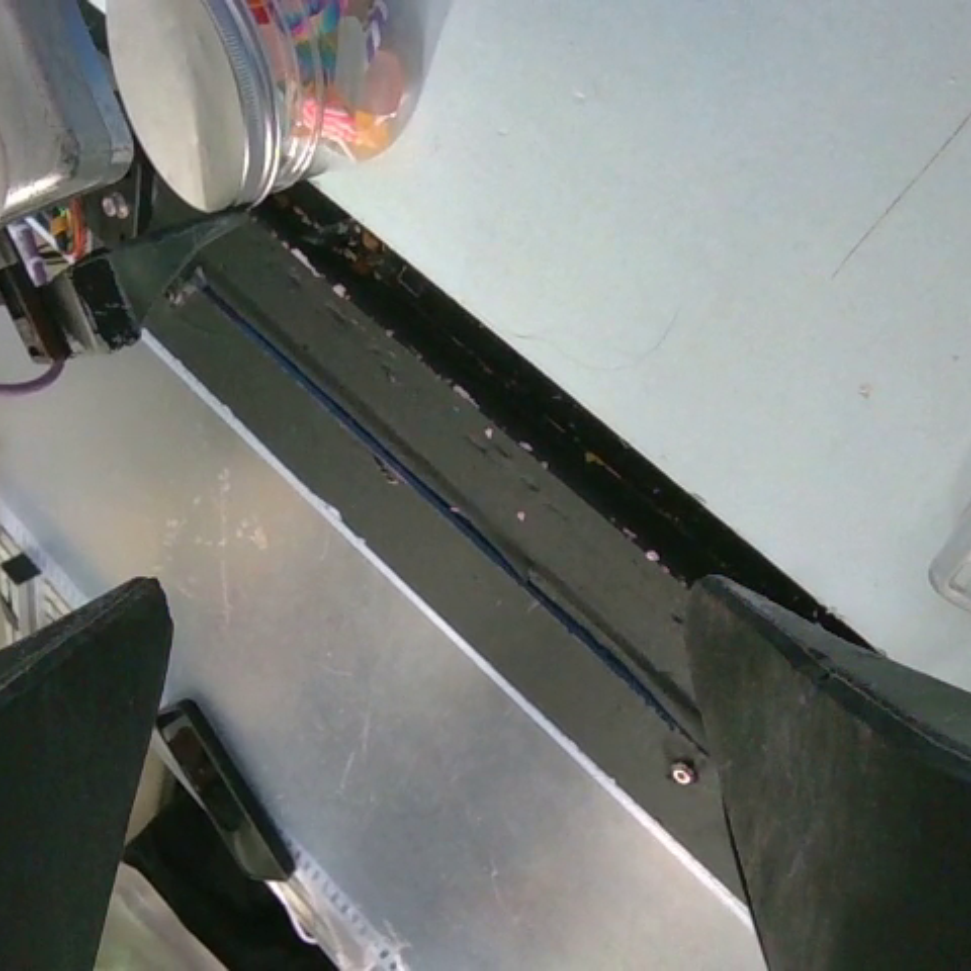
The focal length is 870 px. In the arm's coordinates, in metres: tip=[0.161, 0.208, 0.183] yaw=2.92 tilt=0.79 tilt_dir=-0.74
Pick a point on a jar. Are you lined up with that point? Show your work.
Jar: pixel (268, 85)
Spot straight below the gripper: (814, 320)
Offset right in the picture ≈ -0.152 m
Offset up in the picture ≈ 0.063 m
Picture right, in the arm's axes = (cos(yaw), sin(yaw)) = (cos(2.92), sin(2.92)) = (-0.976, 0.220)
Picture up, in the arm's axes = (-sin(yaw), cos(yaw)) = (-0.220, -0.976)
Move = offset right × picture right + offset up × picture up = -0.152 × (-0.976, 0.220) + 0.063 × (-0.220, -0.976) = (0.134, -0.095) m
Goal = tip + move = (0.161, 0.208) + (0.134, -0.095) = (0.295, 0.113) m
Length of the move = √(0.134² + (-0.095)²) = 0.164 m
Lined up (within 0.02 m)? 0.164 ≥ 0.02, so no
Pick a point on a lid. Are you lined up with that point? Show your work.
Lid: pixel (185, 49)
Spot straight below the gripper: (814, 320)
Offset right in the picture ≈ -0.174 m
Offset up in the picture ≈ 0.075 m
Picture right, in the arm's axes = (cos(yaw), sin(yaw)) = (cos(2.92), sin(2.92)) = (-0.976, 0.220)
Picture up, in the arm's axes = (-sin(yaw), cos(yaw)) = (-0.220, -0.976)
Move = offset right × picture right + offset up × picture up = -0.174 × (-0.976, 0.220) + 0.075 × (-0.220, -0.976) = (0.153, -0.111) m
Goal = tip + move = (0.161, 0.208) + (0.153, -0.111) = (0.314, 0.097) m
Length of the move = √(0.153² + (-0.111)²) = 0.189 m
Lined up (within 0.02 m)? 0.189 ≥ 0.02, so no
